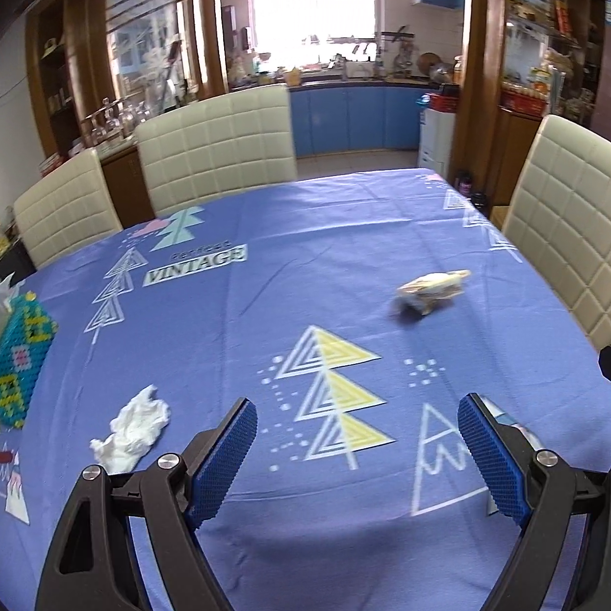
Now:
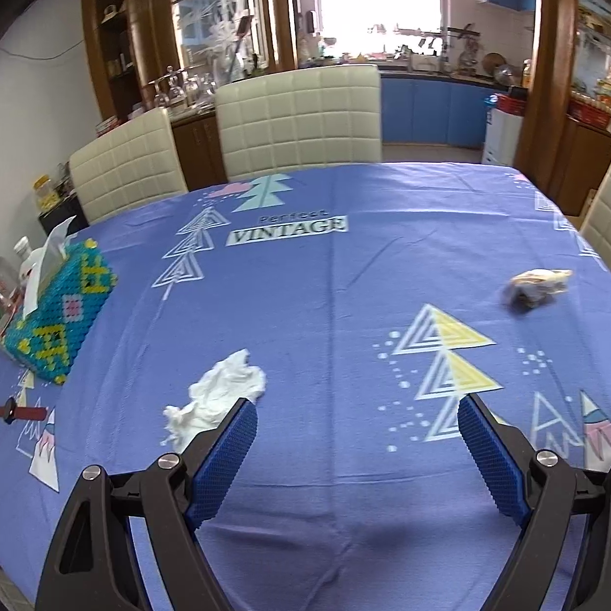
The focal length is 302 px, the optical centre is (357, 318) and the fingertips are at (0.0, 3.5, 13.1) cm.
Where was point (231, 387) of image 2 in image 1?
[142, 420]
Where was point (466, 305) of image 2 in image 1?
[350, 321]
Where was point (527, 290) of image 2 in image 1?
[410, 299]
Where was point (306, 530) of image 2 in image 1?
[208, 542]
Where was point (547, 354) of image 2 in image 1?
[439, 362]
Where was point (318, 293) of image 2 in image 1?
[214, 326]
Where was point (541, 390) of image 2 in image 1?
[430, 400]
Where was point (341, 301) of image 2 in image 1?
[232, 332]
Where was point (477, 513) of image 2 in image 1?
[360, 528]
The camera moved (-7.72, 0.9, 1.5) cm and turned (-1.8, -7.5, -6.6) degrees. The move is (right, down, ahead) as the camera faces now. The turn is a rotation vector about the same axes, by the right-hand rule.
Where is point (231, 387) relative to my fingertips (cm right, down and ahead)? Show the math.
Match in image 1: (142, 420)
Lens distortion: too large to triangulate
Depth by eye ≈ 23.4 cm
Right of the camera ≈ -10.6 cm
Down from the camera ≈ 5.8 cm
From the fingertips = (right, down, depth) - fingertips = (-10.6, 5.8, 23.4) - (0.0, 3.5, 13.1) = (-10.6, 2.3, 10.3) cm
Would closing now pinch that exact spot? no
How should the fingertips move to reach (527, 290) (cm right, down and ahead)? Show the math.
Match in image 1: (410, 299)
Lens distortion: too large to triangulate
Depth by eye ≈ 25.9 cm
Right of the camera ≈ 16.6 cm
Down from the camera ≈ -2.7 cm
From the fingertips = (right, down, depth) - fingertips = (16.6, -2.7, 25.9) - (0.0, 3.5, 13.1) = (16.6, -6.2, 12.8) cm
Would closing now pinch that exact spot? no
